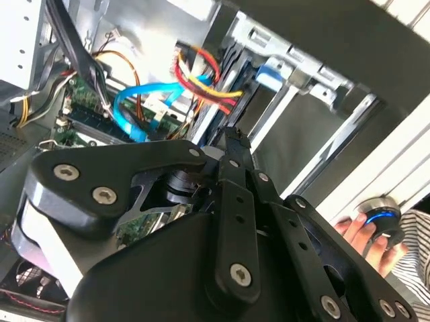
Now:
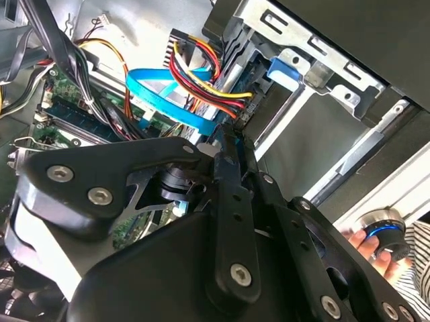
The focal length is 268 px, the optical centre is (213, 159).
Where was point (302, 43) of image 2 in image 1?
[283, 54]
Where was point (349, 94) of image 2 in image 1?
[325, 93]
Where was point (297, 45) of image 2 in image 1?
[279, 54]
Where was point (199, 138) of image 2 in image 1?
[203, 135]
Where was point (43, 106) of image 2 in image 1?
[64, 112]
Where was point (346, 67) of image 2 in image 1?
[319, 71]
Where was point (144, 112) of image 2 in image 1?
[154, 113]
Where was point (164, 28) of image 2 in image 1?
[171, 39]
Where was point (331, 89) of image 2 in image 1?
[311, 89]
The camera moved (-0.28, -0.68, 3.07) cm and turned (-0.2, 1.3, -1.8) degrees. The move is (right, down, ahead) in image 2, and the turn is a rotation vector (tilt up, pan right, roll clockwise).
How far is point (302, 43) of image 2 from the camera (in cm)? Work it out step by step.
In image 1: (283, 54)
Lens distortion: small
Corrected for the turn = (283, 54) rotated by (0.2, -1.3, 1.8) degrees = (280, 56)
Disparity in x = 280 - 302 = -22 px
Pixels from centre = 280 - 213 = 67 px
Depth = (focal length * move right - pixels from centre * move ahead) / disparity = (268 * (-0.28) - 67 * 3.07) / (-22) = (-75.04 - 205.69) / (-22) = -280.73 / (-22) = 12.8 cm
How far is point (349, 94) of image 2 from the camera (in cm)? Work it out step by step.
In image 1: (325, 93)
Lens distortion: small
Corrected for the turn = (325, 93) rotated by (0.2, -1.3, 1.8) degrees = (320, 96)
Disparity in x = 320 - 349 = -29 px
Pixels from centre = 320 - 213 = 107 px
Depth = (focal length * move right - pixels from centre * move ahead) / disparity = (268 * (-0.28) - 107 * 3.07) / (-29) = (-75.04 - 328.49) / (-29) = -403.53 / (-29) = 13.9 cm
